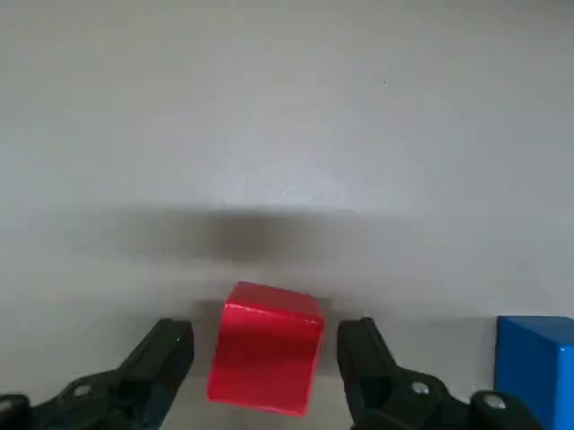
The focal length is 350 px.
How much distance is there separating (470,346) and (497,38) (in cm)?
19.6

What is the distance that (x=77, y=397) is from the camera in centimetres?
8.8

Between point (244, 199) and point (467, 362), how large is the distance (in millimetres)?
174

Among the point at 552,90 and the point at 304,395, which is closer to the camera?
the point at 304,395

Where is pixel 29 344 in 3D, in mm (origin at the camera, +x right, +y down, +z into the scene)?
(-153, 74, 202)

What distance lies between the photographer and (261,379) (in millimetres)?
163

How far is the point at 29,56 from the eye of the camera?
20.0 cm

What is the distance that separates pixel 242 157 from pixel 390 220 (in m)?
0.098

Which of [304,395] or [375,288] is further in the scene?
[375,288]

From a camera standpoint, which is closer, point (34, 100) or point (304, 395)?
point (304, 395)

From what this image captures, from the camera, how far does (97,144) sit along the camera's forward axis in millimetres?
203

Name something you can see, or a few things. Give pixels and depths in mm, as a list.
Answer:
- red block (265, 347): 164 mm

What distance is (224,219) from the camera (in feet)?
0.683

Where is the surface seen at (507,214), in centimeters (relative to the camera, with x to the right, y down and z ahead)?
(13.8, -0.3, 21.8)

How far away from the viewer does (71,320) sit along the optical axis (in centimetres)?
20.4

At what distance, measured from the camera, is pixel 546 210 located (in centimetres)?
22.0

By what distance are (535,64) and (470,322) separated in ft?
0.553

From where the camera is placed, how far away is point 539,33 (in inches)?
8.57
